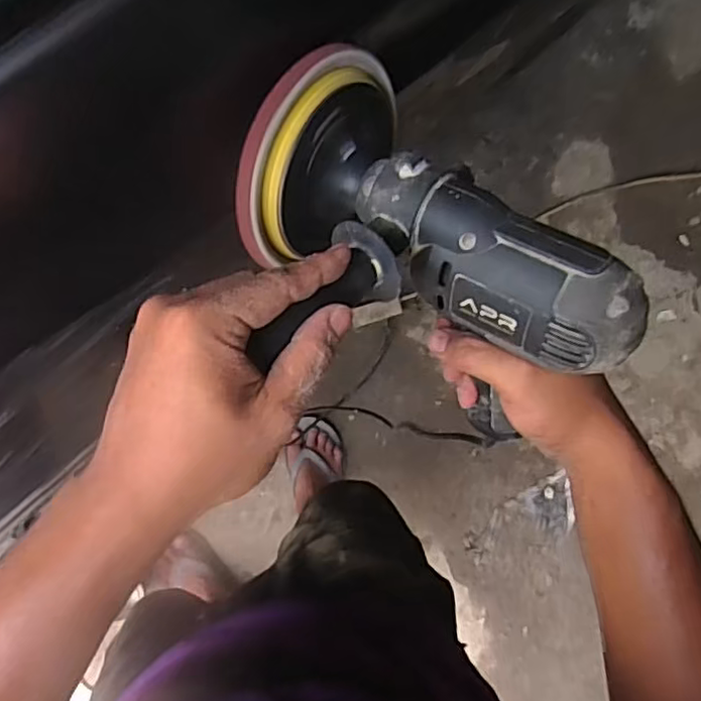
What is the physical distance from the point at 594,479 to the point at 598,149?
1.325 metres

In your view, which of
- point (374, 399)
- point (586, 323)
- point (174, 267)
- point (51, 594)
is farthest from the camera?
point (374, 399)

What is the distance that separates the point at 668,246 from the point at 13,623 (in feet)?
5.172

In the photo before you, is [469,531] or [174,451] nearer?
[174,451]

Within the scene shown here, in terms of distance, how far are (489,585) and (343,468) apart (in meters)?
0.423

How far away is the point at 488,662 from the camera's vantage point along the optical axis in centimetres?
141.1

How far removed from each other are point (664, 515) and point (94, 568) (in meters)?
0.303

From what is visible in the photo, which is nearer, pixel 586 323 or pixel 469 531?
pixel 586 323

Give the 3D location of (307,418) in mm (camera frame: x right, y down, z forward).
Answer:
(-91, 142, 1340)

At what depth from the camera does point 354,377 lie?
1.394 meters

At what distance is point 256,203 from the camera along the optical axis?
361mm

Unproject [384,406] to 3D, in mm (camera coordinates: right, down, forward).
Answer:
(75, 124, 1405)

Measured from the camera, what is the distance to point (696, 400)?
60.57 inches

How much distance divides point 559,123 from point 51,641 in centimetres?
150.3

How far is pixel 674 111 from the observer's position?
5.097 feet

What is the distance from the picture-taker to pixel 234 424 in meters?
0.274

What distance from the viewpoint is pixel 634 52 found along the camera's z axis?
4.959 ft

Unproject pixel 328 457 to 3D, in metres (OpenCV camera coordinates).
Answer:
(-0.047, 0.226, 1.348)

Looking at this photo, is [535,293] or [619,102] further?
[619,102]

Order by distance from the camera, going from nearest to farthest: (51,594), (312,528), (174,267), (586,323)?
(51,594) < (586,323) < (174,267) < (312,528)

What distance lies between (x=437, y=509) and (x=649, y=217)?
0.858m

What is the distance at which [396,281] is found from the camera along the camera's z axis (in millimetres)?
337

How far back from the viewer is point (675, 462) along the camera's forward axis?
4.931 ft
